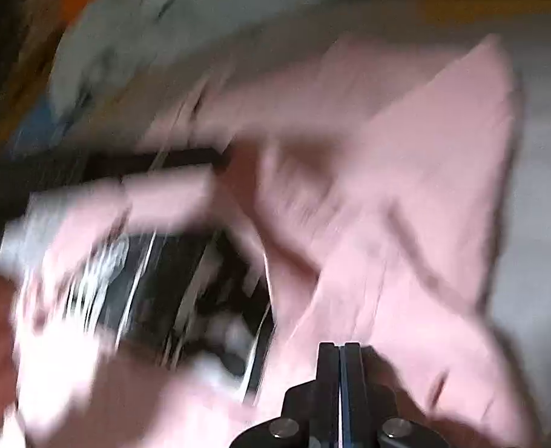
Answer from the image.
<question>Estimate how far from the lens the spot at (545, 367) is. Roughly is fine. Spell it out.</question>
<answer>nine centimetres</answer>
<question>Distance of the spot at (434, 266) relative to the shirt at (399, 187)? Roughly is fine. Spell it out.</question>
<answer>four centimetres</answer>
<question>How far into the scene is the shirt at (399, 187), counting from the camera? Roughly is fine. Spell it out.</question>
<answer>sixteen centimetres</answer>
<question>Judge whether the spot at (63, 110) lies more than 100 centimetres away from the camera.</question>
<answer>no</answer>
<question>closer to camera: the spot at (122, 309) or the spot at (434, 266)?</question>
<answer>the spot at (434, 266)</answer>
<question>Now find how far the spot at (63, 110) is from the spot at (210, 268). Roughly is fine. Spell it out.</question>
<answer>seventy-seven centimetres</answer>
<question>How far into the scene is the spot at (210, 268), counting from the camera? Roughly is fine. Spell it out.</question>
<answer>twenty centimetres</answer>
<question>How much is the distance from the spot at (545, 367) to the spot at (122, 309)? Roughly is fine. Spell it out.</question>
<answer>twenty-three centimetres</answer>
